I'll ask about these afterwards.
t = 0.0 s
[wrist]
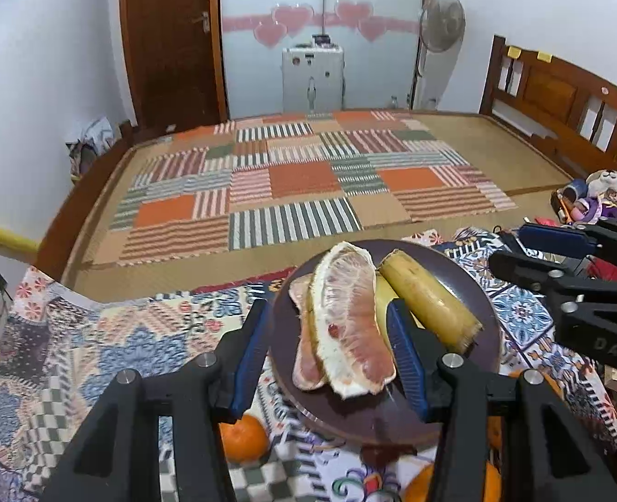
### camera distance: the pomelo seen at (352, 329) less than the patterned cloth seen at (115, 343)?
yep

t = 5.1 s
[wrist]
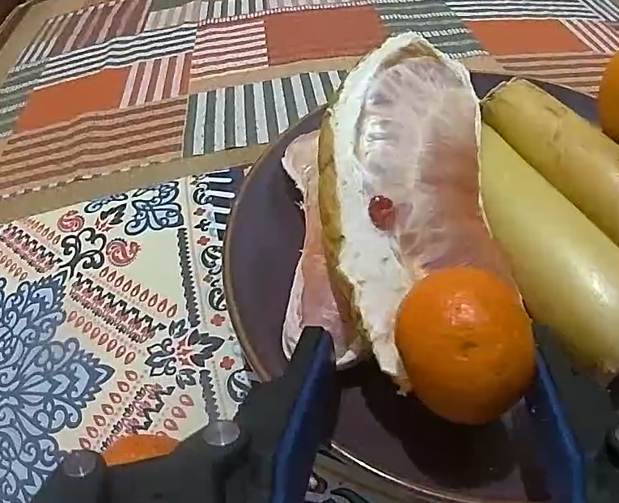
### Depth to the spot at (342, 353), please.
It's 134 millimetres away.

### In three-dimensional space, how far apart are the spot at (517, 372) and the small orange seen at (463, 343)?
That's roughly 13 millimetres.

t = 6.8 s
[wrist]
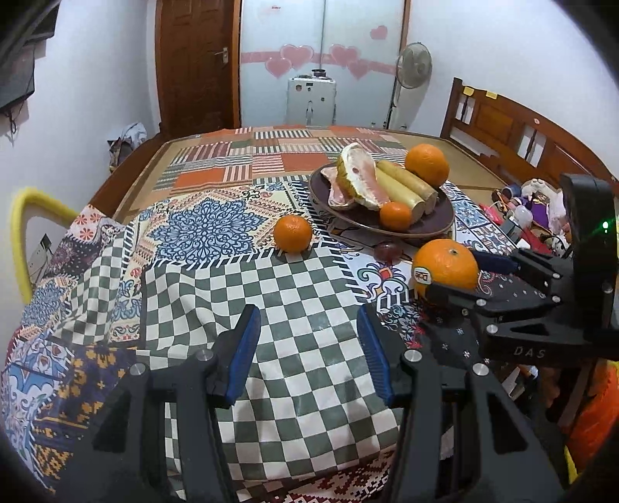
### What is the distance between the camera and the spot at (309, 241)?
Roughly 223 millimetres.

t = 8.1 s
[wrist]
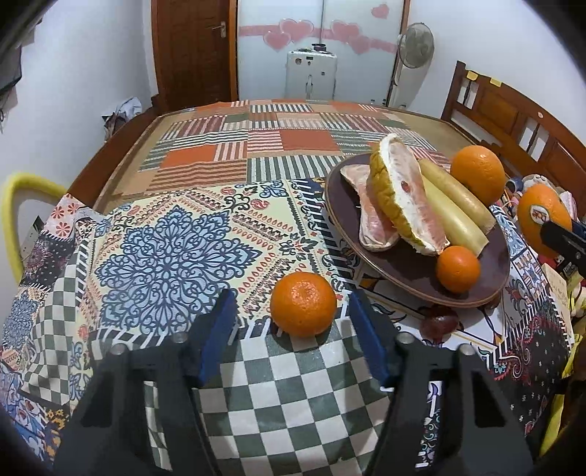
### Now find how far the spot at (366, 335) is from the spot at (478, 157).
It comes to 198 millimetres.

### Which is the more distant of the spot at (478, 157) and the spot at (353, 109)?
Probably the spot at (353, 109).

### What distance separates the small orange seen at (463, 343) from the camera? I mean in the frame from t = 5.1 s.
That's 91 millimetres.

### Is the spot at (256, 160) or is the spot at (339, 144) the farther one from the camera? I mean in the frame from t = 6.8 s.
The spot at (339, 144).

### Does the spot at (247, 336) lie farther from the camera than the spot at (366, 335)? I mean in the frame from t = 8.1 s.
yep

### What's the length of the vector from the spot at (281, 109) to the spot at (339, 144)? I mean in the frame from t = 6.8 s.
Around 1164 millimetres.

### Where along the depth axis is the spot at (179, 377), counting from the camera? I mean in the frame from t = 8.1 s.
Roughly 53 millimetres.

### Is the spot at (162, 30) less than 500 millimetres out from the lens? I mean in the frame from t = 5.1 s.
nope

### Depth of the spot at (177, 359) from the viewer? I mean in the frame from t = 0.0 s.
Looks like 223 millimetres.

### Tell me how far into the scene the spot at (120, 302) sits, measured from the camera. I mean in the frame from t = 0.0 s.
Approximately 482 millimetres.

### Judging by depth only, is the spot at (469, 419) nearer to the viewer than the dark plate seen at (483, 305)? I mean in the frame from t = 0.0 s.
yep

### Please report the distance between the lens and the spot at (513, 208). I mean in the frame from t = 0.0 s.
That's 656 millimetres.

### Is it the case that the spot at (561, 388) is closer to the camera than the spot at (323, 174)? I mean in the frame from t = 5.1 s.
yep

